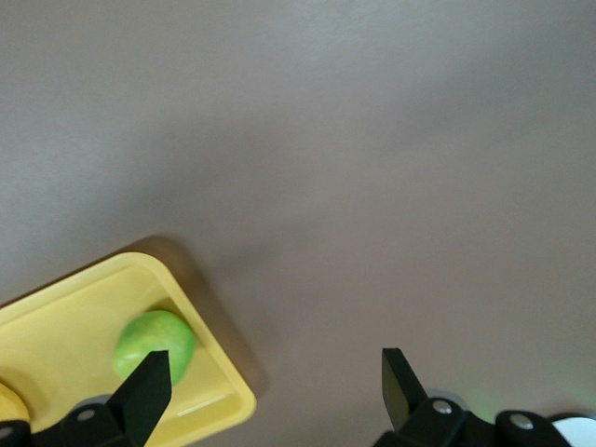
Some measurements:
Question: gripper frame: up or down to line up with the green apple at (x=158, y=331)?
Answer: Move the gripper down.

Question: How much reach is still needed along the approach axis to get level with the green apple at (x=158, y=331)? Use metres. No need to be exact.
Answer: Close to 0.19 m.

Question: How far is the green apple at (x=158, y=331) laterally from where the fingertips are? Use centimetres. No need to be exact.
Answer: Around 13 cm to the left.

